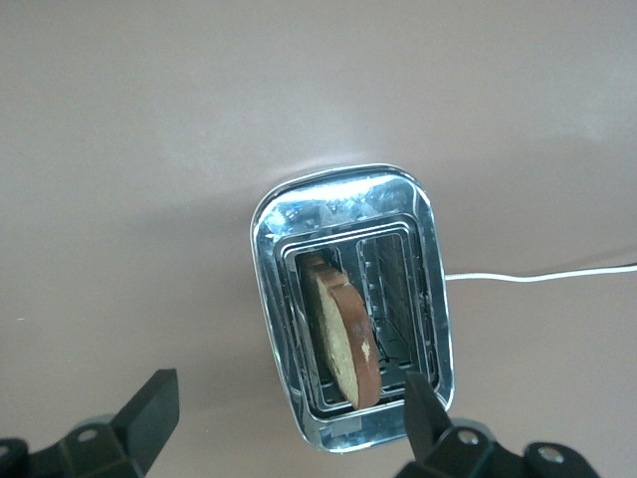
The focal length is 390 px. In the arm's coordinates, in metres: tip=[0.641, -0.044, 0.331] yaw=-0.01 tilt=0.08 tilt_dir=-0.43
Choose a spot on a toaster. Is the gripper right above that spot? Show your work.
Toaster: at (274, 289)
Spot straight below the gripper: (291, 286)
Gap right in the picture: about -0.014 m
Gap up in the picture: about -0.002 m
Picture right, in the arm's axes = (cos(yaw), sin(yaw)) = (cos(-0.01), sin(-0.01)) = (1.000, -0.010)
Picture up, in the arm's axes = (-sin(yaw), cos(yaw)) = (0.010, 1.000)
Move = gap right * picture right + gap up * picture up = -0.014 * (1.000, -0.010) + (-0.002) * (0.010, 1.000) = (-0.014, -0.002) m
New position = tip + move = (0.641, -0.044) + (-0.014, -0.002) = (0.627, -0.046) m
Distance to move = sqrt((-0.014)^2 + (-0.002)^2) = 0.014 m
Lined up (within 0.02 m)? 0.014 < 0.02, so yes
